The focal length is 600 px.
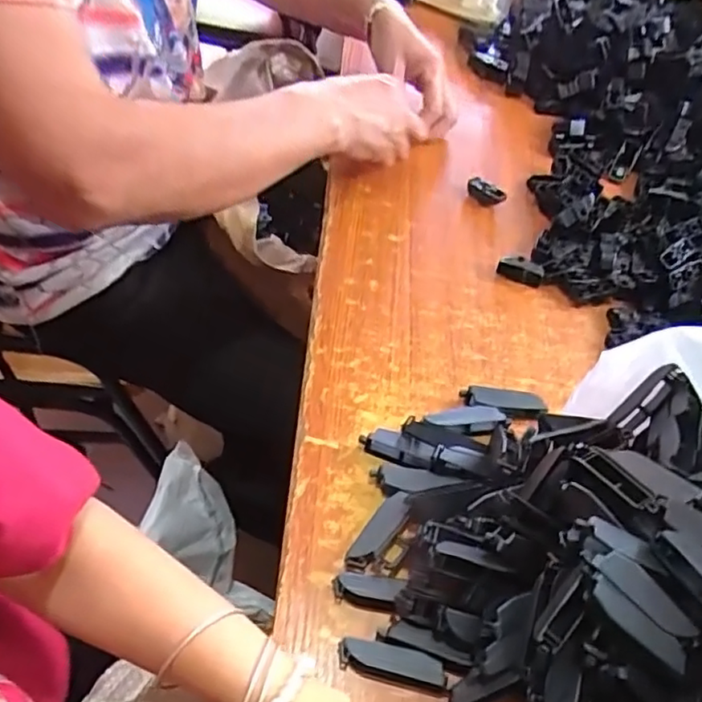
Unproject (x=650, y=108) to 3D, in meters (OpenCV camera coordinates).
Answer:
(0.368, -0.287, 0.758)

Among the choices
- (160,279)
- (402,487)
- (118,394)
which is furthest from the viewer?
(118,394)

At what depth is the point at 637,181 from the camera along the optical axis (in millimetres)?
736

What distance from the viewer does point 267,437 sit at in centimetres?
69.6

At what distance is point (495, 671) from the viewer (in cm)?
33.3

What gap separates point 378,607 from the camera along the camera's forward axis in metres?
0.38

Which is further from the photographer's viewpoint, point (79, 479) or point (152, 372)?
point (152, 372)

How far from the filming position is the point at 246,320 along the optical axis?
0.73 m

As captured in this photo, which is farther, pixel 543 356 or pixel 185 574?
pixel 543 356

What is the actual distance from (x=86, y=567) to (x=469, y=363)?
345mm

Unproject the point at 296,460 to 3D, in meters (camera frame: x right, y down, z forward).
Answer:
(-0.040, 0.087, 0.465)

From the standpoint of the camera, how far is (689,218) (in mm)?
641

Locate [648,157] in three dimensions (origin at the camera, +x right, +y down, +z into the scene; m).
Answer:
(0.365, -0.229, 0.749)

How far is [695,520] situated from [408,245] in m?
0.41

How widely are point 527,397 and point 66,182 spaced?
0.37 metres

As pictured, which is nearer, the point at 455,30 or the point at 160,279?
the point at 160,279

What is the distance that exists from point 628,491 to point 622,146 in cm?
53.0

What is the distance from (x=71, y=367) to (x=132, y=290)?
0.18m

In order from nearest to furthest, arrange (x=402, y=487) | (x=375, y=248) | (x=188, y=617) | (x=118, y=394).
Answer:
(x=188, y=617)
(x=402, y=487)
(x=375, y=248)
(x=118, y=394)

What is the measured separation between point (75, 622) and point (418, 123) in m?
0.55

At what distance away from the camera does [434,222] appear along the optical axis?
2.246ft

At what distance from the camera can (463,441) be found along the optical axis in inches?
17.62

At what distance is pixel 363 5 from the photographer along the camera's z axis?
0.74 metres
